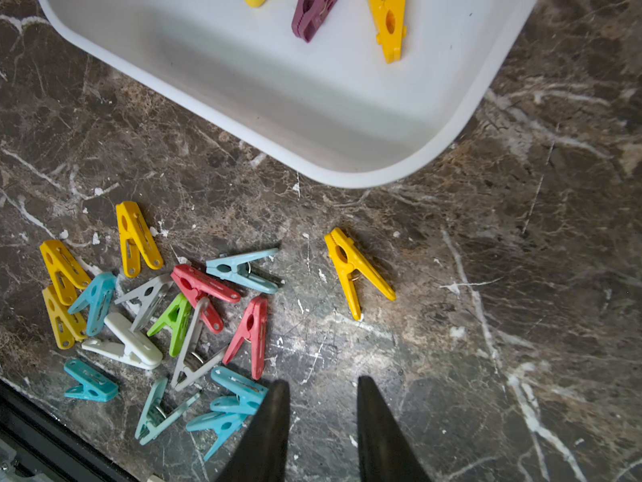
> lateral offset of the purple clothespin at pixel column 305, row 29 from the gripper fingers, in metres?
left: 0.012 metres
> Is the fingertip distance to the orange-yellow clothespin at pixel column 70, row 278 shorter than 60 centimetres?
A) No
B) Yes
B
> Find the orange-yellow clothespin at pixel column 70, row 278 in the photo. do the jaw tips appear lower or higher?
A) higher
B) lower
B
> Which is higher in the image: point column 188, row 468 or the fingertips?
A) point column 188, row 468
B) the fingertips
B
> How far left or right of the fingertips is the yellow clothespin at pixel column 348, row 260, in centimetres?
right: 1.5 centimetres
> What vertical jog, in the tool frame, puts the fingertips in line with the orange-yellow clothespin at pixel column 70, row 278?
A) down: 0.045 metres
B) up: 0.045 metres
A
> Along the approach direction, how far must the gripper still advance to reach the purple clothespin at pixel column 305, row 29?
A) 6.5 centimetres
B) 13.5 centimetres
B
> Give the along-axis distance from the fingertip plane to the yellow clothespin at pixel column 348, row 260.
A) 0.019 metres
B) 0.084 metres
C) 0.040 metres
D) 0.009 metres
B
